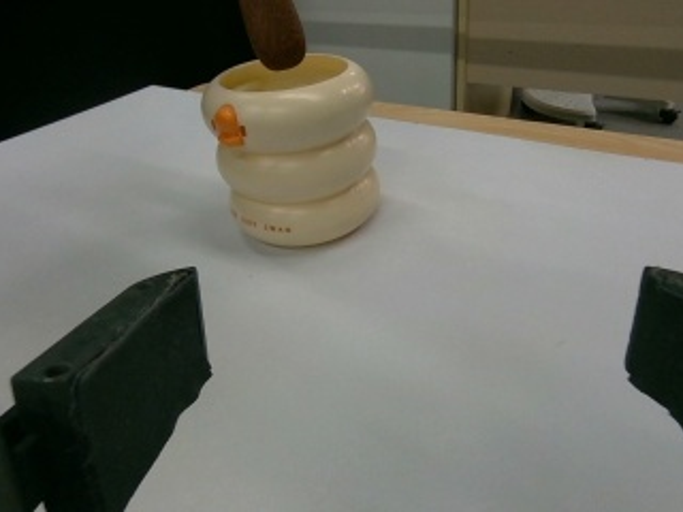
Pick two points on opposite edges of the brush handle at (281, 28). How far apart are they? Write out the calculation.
Physical size ~ 3.0 cm
Edges: (251, 38), (302, 23)
Apparent size = sqrt((302 - 251)**2 + (38 - 23)**2) = 53 px
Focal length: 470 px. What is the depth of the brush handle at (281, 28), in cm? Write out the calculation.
Distance = focal length * physical size / apparent size = 470 * 3.0 / 53 = 26.6 cm
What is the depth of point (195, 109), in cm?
54.3
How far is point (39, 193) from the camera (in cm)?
39.4
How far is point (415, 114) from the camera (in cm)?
51.7
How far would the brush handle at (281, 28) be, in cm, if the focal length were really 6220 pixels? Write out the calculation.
Distance = focal length * physical size / apparent size = 6220 * 3.0 / 53 = 352.1 cm
